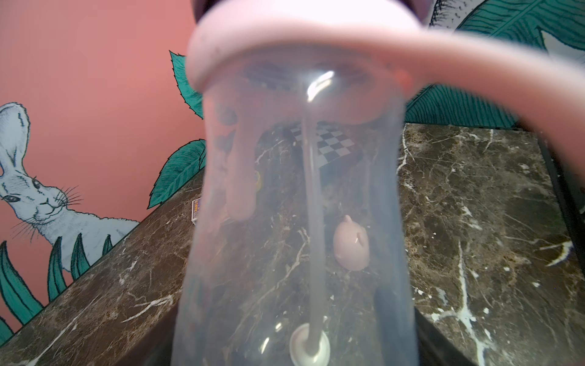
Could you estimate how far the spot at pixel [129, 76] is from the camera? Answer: I'd estimate 45 cm.
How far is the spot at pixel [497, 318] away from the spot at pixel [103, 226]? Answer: The distance is about 69 cm.
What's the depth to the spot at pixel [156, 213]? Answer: The depth is 49 cm.
